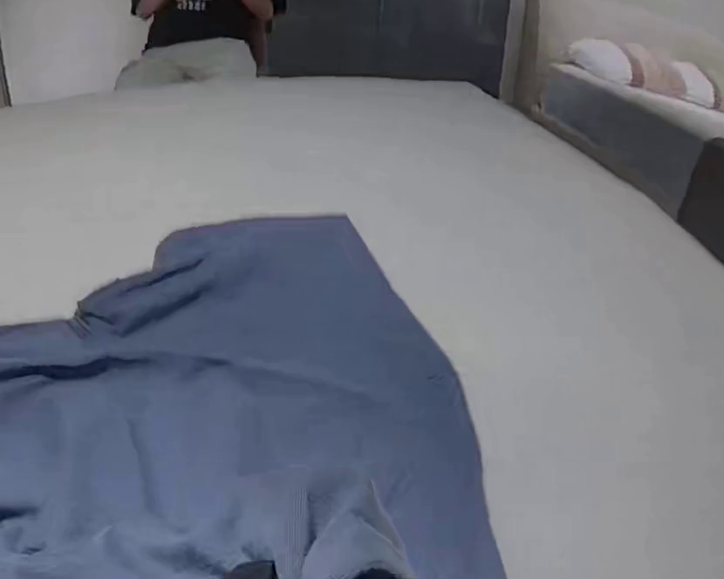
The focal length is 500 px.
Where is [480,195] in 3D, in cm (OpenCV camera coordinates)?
(12.9, -10.3, 52.9)

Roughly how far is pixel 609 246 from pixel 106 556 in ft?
1.585

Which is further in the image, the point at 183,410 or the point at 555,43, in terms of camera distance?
the point at 555,43

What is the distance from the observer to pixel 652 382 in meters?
0.292

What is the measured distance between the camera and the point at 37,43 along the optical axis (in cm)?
209.3

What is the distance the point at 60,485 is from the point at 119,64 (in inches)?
106.48

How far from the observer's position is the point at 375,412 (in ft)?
0.810

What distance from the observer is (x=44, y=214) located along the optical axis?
1.450 feet

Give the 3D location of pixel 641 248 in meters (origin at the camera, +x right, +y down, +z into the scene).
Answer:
(0.290, -0.050, 0.469)

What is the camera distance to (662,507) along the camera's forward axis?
21.0 cm

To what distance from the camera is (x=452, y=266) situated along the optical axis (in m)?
0.390

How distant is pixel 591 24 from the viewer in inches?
93.45

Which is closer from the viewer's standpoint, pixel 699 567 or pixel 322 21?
pixel 699 567

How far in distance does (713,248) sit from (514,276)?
140.0 centimetres

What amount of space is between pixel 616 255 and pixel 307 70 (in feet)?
8.214

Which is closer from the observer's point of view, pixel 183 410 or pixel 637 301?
pixel 183 410

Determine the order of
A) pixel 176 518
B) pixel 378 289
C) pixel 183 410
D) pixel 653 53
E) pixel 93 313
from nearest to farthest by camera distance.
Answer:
pixel 176 518
pixel 183 410
pixel 93 313
pixel 378 289
pixel 653 53

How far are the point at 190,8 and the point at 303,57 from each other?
1237mm

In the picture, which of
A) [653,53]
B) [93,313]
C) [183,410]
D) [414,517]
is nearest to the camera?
[414,517]

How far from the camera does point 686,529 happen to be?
198 millimetres

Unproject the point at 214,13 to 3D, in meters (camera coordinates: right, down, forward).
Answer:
(-0.444, -0.900, 1.404)

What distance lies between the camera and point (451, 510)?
0.202m

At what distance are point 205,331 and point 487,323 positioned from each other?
18.3 cm
